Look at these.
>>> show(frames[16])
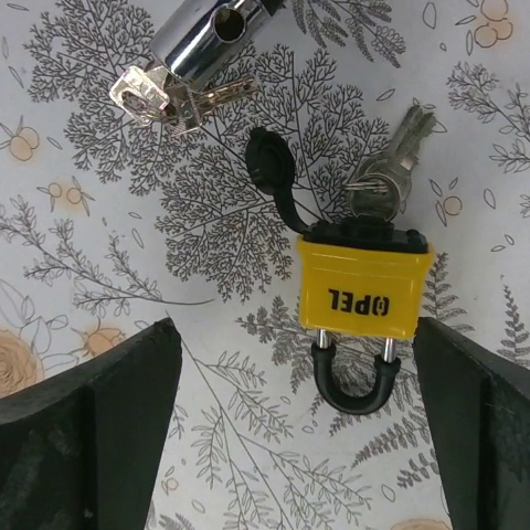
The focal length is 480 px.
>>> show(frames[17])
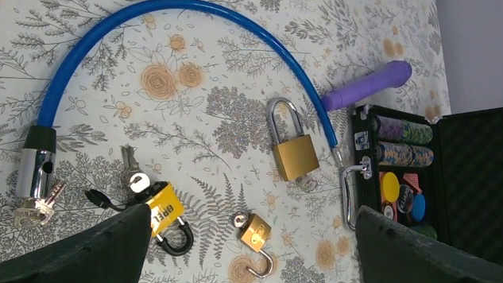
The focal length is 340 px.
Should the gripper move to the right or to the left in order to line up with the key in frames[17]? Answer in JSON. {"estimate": "left"}
